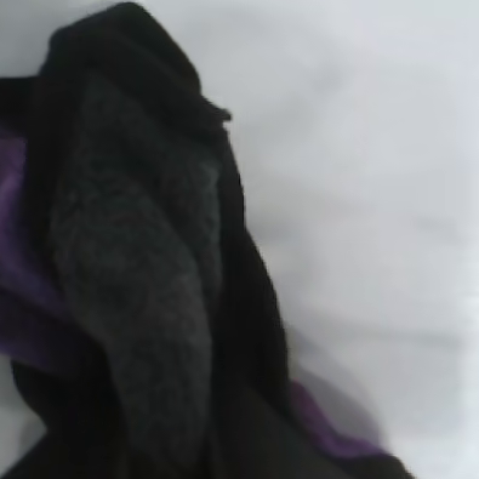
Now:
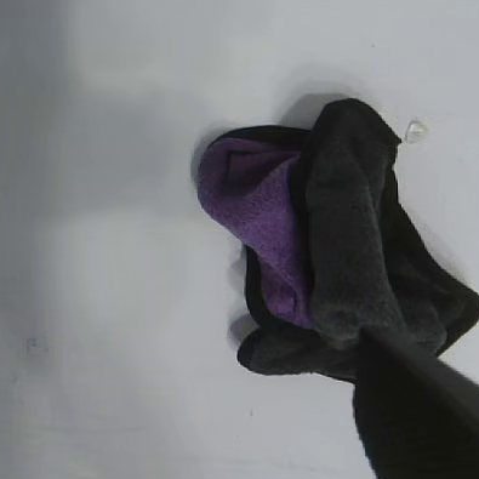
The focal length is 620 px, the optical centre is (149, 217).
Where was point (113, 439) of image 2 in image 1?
out of view
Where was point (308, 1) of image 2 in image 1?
out of view
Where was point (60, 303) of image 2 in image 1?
out of view
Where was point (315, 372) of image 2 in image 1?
out of view
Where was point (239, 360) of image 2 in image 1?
out of view
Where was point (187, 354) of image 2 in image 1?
out of view
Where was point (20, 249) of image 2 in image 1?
out of view
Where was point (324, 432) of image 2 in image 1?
out of view
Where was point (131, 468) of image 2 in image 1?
out of view
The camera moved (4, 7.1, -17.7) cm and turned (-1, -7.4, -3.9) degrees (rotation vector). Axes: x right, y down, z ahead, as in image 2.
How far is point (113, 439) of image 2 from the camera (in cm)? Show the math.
In image 1: out of view, so can't triangulate
Depth: about 31.7 cm
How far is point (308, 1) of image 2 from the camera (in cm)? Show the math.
In image 1: out of view, so can't triangulate
Depth: about 28.0 cm
